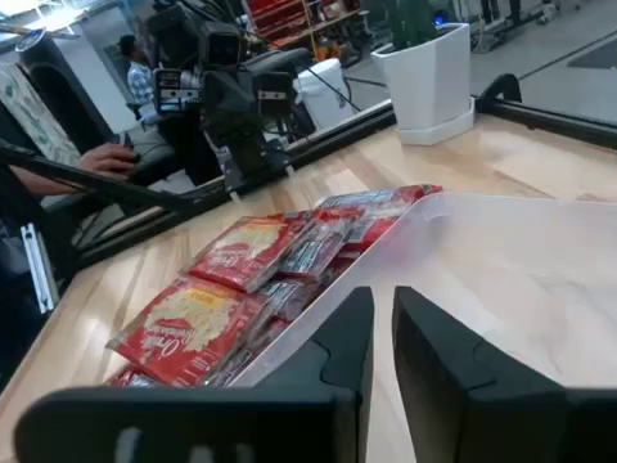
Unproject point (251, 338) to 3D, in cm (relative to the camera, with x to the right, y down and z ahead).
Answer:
(-4.6, 8.8, 34.5)

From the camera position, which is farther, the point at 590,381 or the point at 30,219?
the point at 30,219

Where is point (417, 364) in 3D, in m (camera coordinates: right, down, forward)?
(0.022, 0.027, 0.083)

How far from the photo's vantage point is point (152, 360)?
0.36 meters

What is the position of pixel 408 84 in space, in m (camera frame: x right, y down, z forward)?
(0.138, -0.204, 0.568)

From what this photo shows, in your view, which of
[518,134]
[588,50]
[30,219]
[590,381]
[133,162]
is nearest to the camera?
[590,381]

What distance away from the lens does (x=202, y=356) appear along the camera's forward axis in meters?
0.34

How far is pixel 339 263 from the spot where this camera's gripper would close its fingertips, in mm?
293

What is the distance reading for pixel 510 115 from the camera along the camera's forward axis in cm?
56.0

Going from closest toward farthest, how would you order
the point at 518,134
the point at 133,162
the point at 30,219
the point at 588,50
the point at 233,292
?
the point at 233,292 → the point at 518,134 → the point at 30,219 → the point at 133,162 → the point at 588,50

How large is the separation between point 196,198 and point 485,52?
3.91 m

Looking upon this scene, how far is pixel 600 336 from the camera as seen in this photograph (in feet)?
0.80

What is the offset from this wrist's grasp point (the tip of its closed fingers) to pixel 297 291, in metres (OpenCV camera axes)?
(-0.029, 0.034, 0.266)

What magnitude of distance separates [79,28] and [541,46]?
4.02 m

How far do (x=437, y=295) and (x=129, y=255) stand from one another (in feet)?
1.83

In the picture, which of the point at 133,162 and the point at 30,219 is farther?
the point at 133,162

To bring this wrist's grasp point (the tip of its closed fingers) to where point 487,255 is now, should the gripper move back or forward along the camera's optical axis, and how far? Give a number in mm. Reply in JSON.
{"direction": "forward", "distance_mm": 240}

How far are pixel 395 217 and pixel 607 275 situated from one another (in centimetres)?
18.4

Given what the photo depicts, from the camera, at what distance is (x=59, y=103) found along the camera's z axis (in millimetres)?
1469

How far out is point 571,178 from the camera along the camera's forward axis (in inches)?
15.40

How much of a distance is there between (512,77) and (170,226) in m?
0.61

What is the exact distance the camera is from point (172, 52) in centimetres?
58.7

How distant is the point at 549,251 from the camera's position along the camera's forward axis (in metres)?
0.32

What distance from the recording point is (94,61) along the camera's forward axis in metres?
3.99

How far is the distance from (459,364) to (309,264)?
32.5cm

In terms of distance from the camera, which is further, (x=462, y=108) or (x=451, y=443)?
(x=462, y=108)

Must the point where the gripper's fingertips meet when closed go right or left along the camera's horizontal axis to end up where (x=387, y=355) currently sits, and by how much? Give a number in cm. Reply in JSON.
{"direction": "right", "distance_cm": 3.8}
